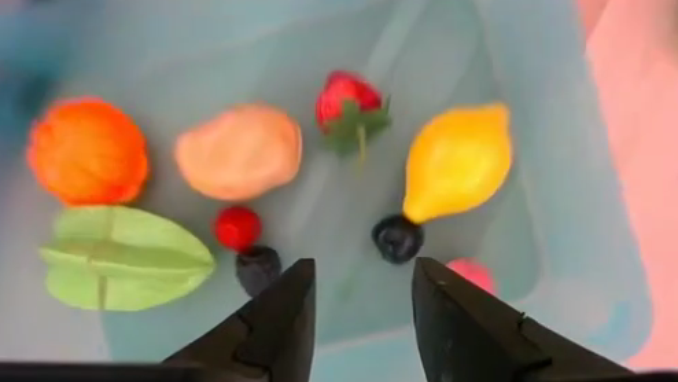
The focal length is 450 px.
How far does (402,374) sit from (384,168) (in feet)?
0.350

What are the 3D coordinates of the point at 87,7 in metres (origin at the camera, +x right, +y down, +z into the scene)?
(-0.127, -0.092, 0.221)

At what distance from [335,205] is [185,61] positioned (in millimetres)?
109

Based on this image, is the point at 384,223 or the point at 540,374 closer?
the point at 540,374

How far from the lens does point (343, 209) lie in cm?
22.9

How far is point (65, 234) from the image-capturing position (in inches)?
7.80

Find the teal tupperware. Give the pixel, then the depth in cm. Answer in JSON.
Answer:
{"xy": [570, 168], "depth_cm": 22.5}

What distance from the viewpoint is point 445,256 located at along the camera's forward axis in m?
0.228

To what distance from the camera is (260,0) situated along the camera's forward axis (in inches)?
8.81

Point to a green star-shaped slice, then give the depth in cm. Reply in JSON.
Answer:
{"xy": [125, 257], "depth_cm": 19.3}

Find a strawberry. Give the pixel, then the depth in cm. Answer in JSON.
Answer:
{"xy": [350, 102], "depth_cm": 19.6}

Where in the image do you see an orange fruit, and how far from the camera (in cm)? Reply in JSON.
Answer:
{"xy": [87, 151], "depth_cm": 19.5}

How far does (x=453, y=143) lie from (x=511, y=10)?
0.092 meters

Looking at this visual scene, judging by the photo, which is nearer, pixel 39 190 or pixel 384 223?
pixel 384 223

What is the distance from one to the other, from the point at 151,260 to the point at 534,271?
0.610 feet

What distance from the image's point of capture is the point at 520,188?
22.7 centimetres

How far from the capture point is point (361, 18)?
0.755ft

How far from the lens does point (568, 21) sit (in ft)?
0.742

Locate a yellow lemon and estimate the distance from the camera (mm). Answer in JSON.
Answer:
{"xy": [457, 162], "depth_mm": 184}

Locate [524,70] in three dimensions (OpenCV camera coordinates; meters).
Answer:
(0.093, -0.060, 0.226)

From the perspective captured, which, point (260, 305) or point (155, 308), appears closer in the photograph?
point (260, 305)

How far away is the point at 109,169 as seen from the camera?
199mm
